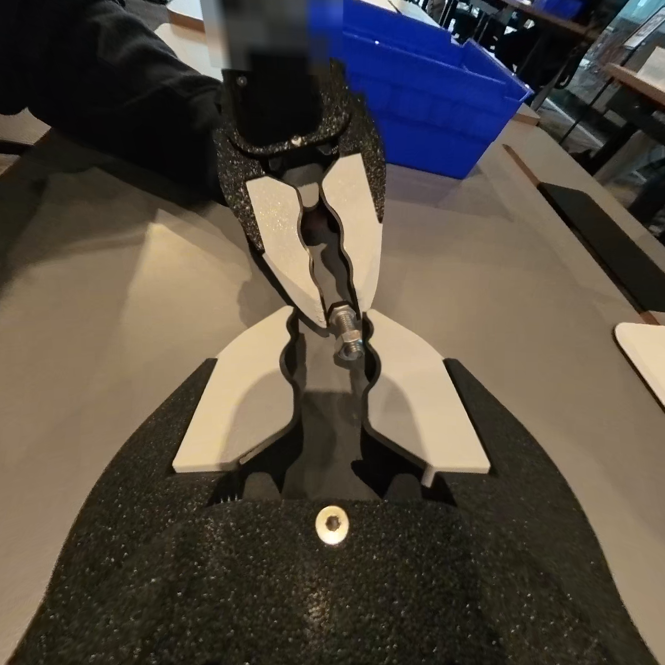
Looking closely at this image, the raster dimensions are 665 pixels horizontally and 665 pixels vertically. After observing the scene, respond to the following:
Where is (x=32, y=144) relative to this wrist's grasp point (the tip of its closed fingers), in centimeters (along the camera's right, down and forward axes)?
(-25.6, -15.1, 9.5)

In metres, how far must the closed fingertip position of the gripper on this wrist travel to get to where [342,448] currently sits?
0.07

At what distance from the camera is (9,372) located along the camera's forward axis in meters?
0.14

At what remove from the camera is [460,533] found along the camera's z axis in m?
0.05

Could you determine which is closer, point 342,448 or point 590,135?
point 342,448

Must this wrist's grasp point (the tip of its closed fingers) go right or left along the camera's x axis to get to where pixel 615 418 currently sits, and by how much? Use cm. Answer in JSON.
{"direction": "right", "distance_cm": 21.4}

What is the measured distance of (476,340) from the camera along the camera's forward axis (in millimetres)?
222

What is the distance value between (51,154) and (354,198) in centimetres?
26.3

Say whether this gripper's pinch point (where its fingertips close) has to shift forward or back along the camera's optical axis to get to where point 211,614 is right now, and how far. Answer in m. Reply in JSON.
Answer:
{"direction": "back", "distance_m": 0.104}

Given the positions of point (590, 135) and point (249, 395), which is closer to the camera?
point (249, 395)

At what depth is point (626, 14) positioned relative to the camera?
333.7 cm

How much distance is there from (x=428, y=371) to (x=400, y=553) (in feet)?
0.17

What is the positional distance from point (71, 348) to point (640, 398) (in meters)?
0.40

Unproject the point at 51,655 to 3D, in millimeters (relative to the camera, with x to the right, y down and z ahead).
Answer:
(-39, 45, 38)

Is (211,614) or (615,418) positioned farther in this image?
(615,418)

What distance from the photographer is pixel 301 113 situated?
0.500 ft

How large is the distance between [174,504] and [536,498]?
0.07 meters

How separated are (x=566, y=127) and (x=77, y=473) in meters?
5.19

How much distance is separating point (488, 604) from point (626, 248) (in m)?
0.53

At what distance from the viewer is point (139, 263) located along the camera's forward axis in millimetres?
191

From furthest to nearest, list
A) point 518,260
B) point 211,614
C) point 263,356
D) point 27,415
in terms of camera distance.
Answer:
point 518,260 > point 27,415 > point 263,356 > point 211,614

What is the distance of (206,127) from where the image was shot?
210mm

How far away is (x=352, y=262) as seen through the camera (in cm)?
15.9

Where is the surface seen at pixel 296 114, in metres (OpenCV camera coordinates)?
(-0.020, -0.119, 0.152)

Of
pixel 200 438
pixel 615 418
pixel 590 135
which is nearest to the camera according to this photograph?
pixel 200 438

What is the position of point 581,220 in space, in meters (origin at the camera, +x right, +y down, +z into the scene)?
(0.354, -0.160, 0.397)

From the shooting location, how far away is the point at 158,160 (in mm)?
230
